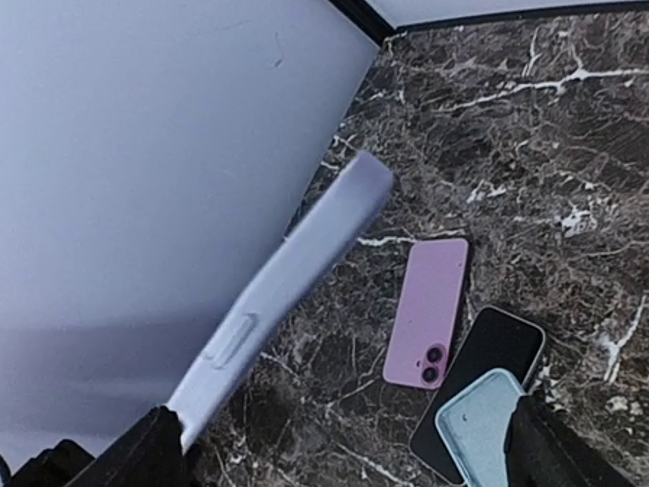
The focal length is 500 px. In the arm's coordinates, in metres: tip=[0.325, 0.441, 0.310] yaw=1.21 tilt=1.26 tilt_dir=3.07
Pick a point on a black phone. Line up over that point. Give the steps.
Black phone: pixel (480, 371)
Where the gripper would land: (630, 470)
Gap right in the picture ≈ -0.103 m
Gap up in the picture ≈ 0.106 m
Picture right, in the arm's axes = (cos(yaw), sin(yaw)) = (cos(1.21), sin(1.21)) = (0.353, 0.936)
Picture up, in the arm's axes = (-sin(yaw), cos(yaw)) = (-0.936, 0.353)
Move = gap right * picture right + gap up * picture up = -0.103 * (0.353, 0.936) + 0.106 * (-0.936, 0.353) = (-0.136, -0.059) m
Goal = tip + move = (0.325, 0.441) + (-0.136, -0.059) = (0.189, 0.382) m
Length of the move = sqrt((-0.136)^2 + (-0.059)^2) = 0.148 m
Lined up already (within 0.02 m)? 0.148 >= 0.02, so no
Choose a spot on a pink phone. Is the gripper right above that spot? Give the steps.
Pink phone: pixel (428, 312)
Where the gripper would land: (630, 470)
Gap right in the picture ≈ -0.150 m
Gap up in the picture ≈ 0.179 m
Picture right, in the arm's axes = (cos(yaw), sin(yaw)) = (cos(1.21), sin(1.21)) = (0.353, 0.936)
Picture up, in the arm's axes = (-sin(yaw), cos(yaw)) = (-0.936, 0.353)
Move = gap right * picture right + gap up * picture up = -0.150 * (0.353, 0.936) + 0.179 * (-0.936, 0.353) = (-0.220, -0.077) m
Goal = tip + move = (0.325, 0.441) + (-0.220, -0.077) = (0.105, 0.364) m
Length of the move = sqrt((-0.220)^2 + (-0.077)^2) = 0.233 m
Lined up (within 0.02 m)? 0.233 >= 0.02, so no
